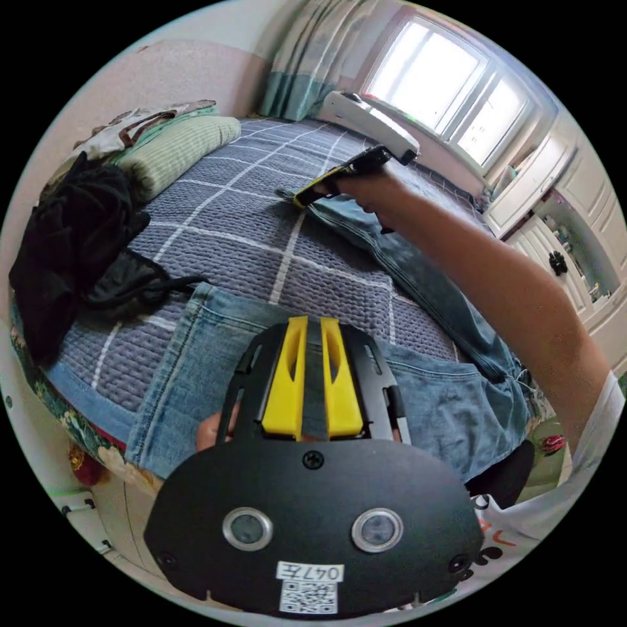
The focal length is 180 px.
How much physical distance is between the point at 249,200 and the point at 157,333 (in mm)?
303

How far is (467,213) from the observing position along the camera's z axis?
1121mm

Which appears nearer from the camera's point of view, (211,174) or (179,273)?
(179,273)

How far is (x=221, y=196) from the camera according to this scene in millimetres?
296

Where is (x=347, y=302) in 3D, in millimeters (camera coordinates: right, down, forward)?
(47, -22, 266)

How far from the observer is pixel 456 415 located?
23.9cm

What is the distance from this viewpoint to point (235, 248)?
24.5 cm

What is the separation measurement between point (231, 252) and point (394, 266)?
289mm

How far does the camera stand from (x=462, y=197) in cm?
128.9

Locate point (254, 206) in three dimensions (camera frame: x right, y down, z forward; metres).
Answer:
(-0.118, -0.214, 0.305)

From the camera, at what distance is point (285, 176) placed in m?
0.399

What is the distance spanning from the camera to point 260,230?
0.277 meters

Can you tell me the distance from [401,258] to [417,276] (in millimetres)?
49

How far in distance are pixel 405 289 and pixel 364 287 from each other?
0.325ft

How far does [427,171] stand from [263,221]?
194.7cm

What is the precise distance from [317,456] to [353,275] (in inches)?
11.05

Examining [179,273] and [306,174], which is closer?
[179,273]

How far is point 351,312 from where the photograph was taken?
0.260m

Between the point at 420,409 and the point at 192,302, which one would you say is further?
the point at 420,409

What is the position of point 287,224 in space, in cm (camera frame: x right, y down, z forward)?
(-5.0, -16.9, 30.6)

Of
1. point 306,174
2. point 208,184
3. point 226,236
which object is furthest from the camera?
point 306,174

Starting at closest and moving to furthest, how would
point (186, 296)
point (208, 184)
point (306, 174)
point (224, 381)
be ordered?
point (224, 381) → point (186, 296) → point (208, 184) → point (306, 174)

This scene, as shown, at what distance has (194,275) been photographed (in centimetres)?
20.5
